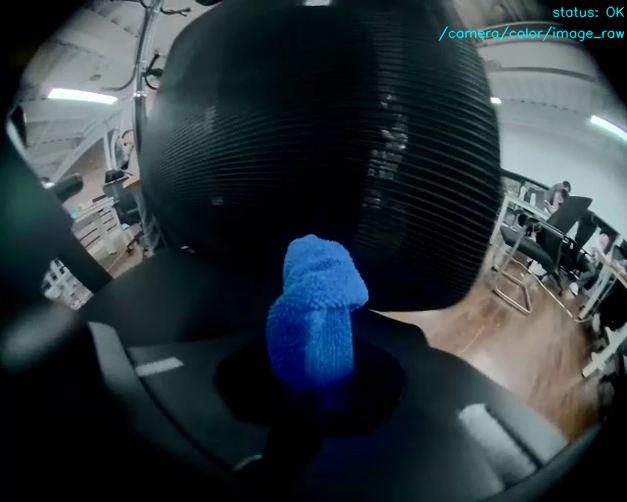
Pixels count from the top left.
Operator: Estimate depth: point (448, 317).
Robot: 67.9 cm
